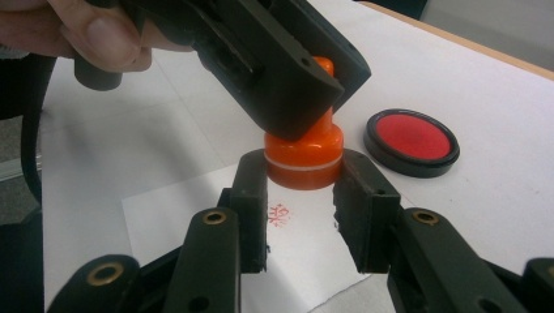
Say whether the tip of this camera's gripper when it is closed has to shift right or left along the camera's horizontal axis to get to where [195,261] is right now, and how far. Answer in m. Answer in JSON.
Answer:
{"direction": "left", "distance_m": 0.025}

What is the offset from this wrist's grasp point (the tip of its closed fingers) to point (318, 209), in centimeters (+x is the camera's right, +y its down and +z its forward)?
(1.7, 2.6, 6.3)

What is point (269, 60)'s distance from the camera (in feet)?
0.229

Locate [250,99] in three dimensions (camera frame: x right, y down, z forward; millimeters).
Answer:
(-7, -15, 77)

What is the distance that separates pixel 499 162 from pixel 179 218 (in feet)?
0.777

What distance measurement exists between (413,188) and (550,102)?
0.225 meters

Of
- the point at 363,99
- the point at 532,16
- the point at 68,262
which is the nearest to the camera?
the point at 68,262

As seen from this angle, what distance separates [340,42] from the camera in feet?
0.286

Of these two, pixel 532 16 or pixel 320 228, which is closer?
pixel 320 228

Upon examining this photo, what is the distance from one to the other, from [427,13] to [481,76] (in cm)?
153.4

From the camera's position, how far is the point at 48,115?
22.5 centimetres

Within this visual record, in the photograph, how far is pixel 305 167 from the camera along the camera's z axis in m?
0.089

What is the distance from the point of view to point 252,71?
7.0cm

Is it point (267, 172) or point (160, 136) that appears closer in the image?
point (267, 172)

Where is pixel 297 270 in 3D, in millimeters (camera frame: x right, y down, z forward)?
(11, 59, 146)

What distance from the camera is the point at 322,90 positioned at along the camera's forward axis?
0.069 metres

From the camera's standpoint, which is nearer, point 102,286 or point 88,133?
point 102,286

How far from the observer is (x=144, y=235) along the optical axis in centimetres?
15.5

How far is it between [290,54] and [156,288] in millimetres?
63

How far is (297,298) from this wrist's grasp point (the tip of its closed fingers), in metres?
0.066

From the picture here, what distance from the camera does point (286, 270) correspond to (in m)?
0.145

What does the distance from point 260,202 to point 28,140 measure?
0.795 ft

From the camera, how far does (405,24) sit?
17.38 inches

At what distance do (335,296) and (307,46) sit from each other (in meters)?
0.115

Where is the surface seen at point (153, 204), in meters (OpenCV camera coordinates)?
(-0.074, 0.029, 0.171)

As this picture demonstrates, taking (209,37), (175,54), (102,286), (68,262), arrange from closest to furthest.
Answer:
(102,286)
(209,37)
(68,262)
(175,54)

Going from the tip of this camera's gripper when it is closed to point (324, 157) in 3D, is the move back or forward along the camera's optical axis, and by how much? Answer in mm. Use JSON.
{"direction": "back", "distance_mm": 28}
